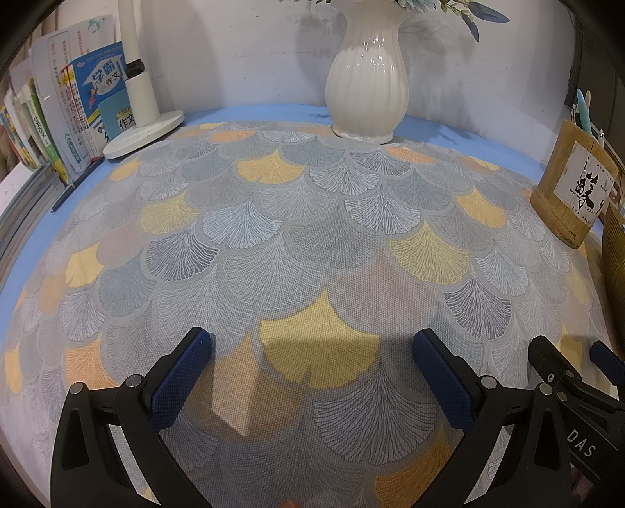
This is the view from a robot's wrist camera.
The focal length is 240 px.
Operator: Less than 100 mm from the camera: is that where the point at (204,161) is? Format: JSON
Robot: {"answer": false}
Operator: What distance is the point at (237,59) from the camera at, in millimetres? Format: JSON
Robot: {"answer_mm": 284}
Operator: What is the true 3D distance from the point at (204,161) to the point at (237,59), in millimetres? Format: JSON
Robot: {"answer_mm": 250}
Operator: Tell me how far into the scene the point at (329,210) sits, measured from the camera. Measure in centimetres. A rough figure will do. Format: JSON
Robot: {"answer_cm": 16}
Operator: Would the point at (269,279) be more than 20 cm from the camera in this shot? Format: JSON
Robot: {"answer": false}
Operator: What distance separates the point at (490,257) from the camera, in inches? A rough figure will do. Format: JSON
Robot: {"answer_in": 6}
